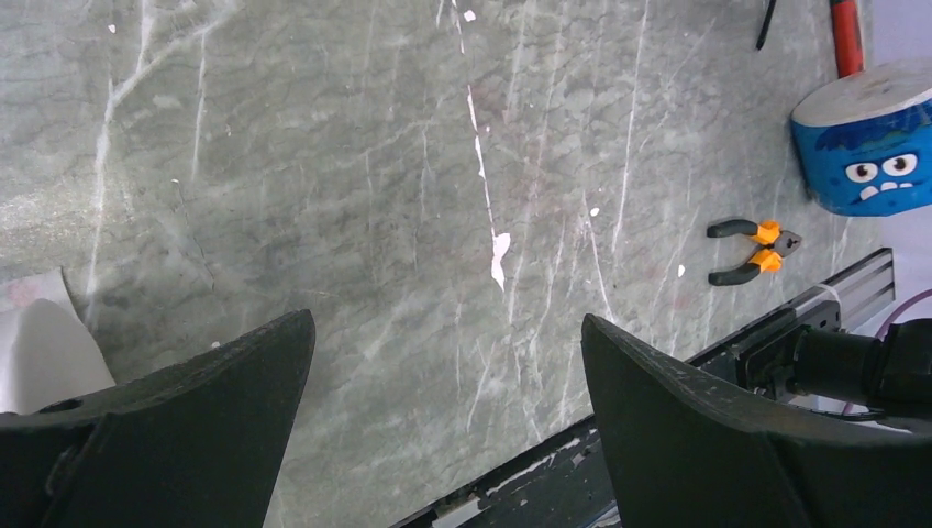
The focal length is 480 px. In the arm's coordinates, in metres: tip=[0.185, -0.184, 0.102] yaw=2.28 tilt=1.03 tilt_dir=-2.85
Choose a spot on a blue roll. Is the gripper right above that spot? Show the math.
Blue roll: pixel (862, 120)
Where the gripper would land: (342, 304)
Gap right in the picture ~ 0.417 m
Gap up in the picture ~ 0.148 m
Picture right, in the arm's axes = (cos(yaw), sin(yaw)) = (cos(2.28), sin(2.28)) = (-0.651, 0.759)
Picture up, in the arm's axes = (-sin(yaw), cos(yaw)) = (-0.759, -0.651)
Move = gap right * picture right + gap up * picture up = 0.417 * (-0.651, 0.759) + 0.148 * (-0.759, -0.651) = (-0.384, 0.220) m
Goal = tip + move = (0.185, -0.184) + (-0.384, 0.220) = (-0.199, 0.036) m
Length of the move = sqrt((-0.384)**2 + 0.220**2) = 0.443 m
Lined up (within 0.02 m)? 0.443 >= 0.02, so no
